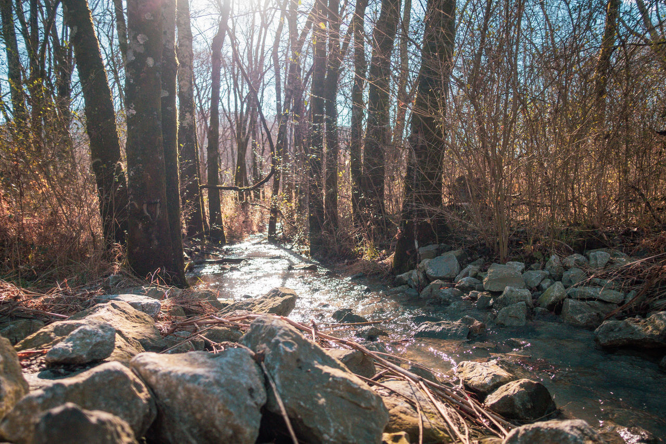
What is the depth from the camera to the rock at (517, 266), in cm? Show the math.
Opposite edges: (507, 261), (523, 271)
Actual size across the line of sight ≈ 24.5 cm
Size in pixels = √((523 − 507)² + (271 − 261)²) = 19 px
Focal length ≈ 400 px
Depth = focal length × actual size ÷ size in pixels = 400 × 24.5 ÷ 19 = 515.8 cm
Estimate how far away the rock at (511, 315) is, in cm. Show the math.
Opposite edges: (495, 320), (526, 320)
Actual size across the line of sight ≈ 32.6 cm
Size in pixels = 526 − 495 = 31 px
Depth = focal length × actual size ÷ size in pixels = 400 × 32.6 ÷ 31 = 420.6 cm
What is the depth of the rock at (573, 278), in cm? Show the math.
Opposite edges: (562, 283), (582, 270)
Actual size across the line of sight ≈ 27.8 cm
Size in pixels = √((582 − 562)² + (283 − 270)²) = 24 px
Depth = focal length × actual size ÷ size in pixels = 400 × 27.8 ÷ 24 = 463.3 cm
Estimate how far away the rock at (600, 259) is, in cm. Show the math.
Opposite edges: (588, 257), (610, 257)
Actual size across the line of sight ≈ 25.5 cm
Size in pixels = 610 − 588 = 22 px
Depth = focal length × actual size ÷ size in pixels = 400 × 25.5 ÷ 22 = 463.6 cm
